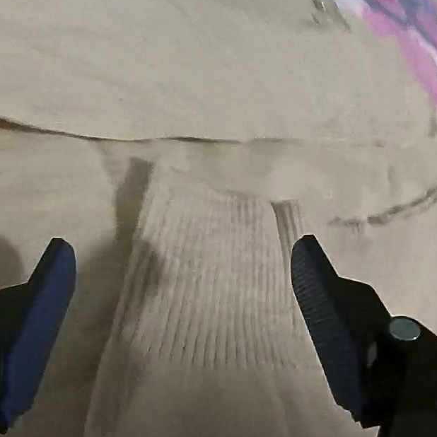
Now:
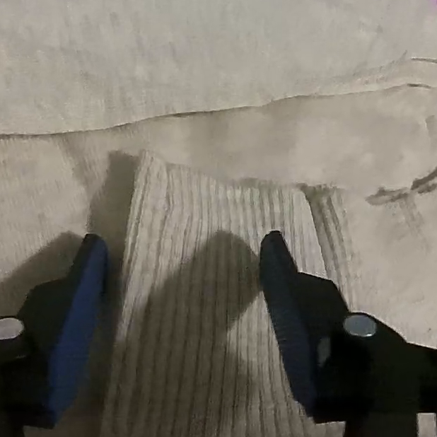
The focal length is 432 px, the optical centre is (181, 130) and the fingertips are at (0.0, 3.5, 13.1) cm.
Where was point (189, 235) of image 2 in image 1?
[184, 218]
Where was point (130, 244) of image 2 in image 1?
[141, 220]
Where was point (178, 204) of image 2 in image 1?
[179, 198]
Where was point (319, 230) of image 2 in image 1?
[280, 232]
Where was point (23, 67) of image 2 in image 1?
[72, 85]
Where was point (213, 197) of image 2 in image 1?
[204, 197]
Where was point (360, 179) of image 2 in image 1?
[321, 205]
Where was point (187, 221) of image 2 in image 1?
[183, 211]
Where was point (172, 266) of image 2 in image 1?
[170, 239]
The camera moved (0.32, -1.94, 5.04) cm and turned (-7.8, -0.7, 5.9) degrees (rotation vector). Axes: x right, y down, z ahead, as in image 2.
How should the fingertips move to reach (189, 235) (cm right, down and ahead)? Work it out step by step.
In image 1: (184, 218)
Lens distortion: small
Corrected for the turn = (184, 218) rotated by (7.8, 0.7, -5.9) degrees = (195, 157)
Parallax in y = 157 − 235 = -78 px
Pixels from centre = 157 − 130 = 27 px
Depth = (focal length × move down − pixels from centre × move ahead) ÷ parallax = (432 × (-1.94) − 27 × 5.04) ÷ (-78) = (-838.08 − 136.08) ÷ (-78) = -974.16 ÷ (-78) = 12.5 cm
Right of the camera = (x − centre x) × depth ÷ focal length = (189 − 181) × 12.5 ÷ 432 = 0.2 cm
Down from the camera = (y − centre y) × depth ÷ focal length = (235 − 130) × 12.5 ÷ 432 = 3.0 cm
From the fingertips = (right, down, depth) − fingertips = (0.2, 3.0, 12.5) − (0.0, 3.5, 13.1) = (0.2, -0.5, -0.6) cm
If I closed now, would that point be between the fingertips? yes
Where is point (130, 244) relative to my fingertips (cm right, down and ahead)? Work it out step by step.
In image 1: (141, 220)
Lens distortion: small
Corrected for the turn = (141, 220) rotated by (7.8, 0.7, -5.9) degrees = (153, 163)
Parallax in y = 163 − 244 = -81 px
Pixels from centre = 163 − 130 = 33 px
Depth = (focal length × move down − pixels from centre × move ahead) ÷ parallax = (432 × (-1.94) − 33 × 5.04) ÷ (-81) = (-838.08 − 166.32) ÷ (-81) = -1004.4 ÷ (-81) = 12.4 cm
Right of the camera = (x − centre x) × depth ÷ focal length = (130 − 181) × 12.4 ÷ 432 = -1.5 cm
Down from the camera = (y − centre y) × depth ÷ focal length = (244 − 130) × 12.4 ÷ 432 = 3.3 cm
From the fingertips = (right, down, depth) − fingertips = (-1.5, 3.3, 12.4) − (0.0, 3.5, 13.1) = (-1.5, -0.2, -0.7) cm
If I closed now, would that point be between the fingertips? yes
